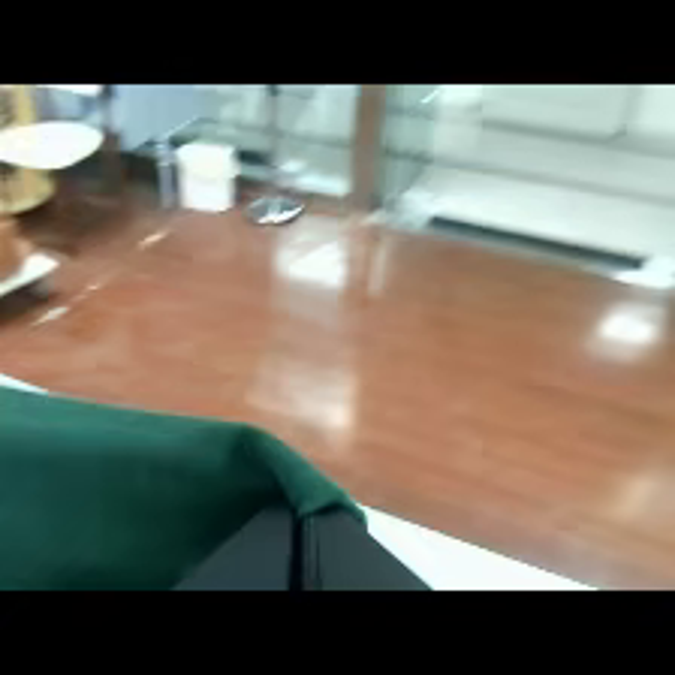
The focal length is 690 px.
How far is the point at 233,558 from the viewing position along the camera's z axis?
0.143m

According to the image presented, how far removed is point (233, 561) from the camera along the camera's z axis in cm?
14.2
